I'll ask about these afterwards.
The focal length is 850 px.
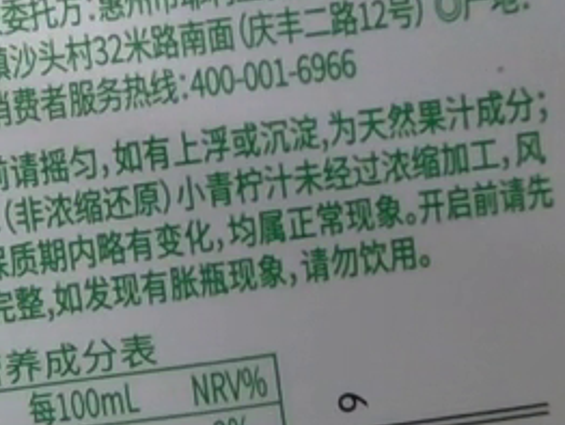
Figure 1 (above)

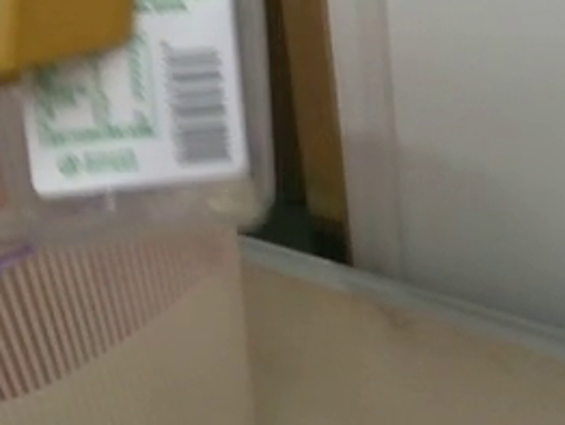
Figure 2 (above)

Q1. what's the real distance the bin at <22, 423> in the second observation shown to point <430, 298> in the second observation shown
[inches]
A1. 17.4

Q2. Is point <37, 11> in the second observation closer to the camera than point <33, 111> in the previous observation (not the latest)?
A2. No

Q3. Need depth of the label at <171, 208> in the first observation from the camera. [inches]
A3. 2.1

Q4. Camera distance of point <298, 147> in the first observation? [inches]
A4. 2.1

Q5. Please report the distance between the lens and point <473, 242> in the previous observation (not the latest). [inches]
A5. 2.2

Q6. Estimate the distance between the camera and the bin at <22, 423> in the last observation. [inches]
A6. 17.0

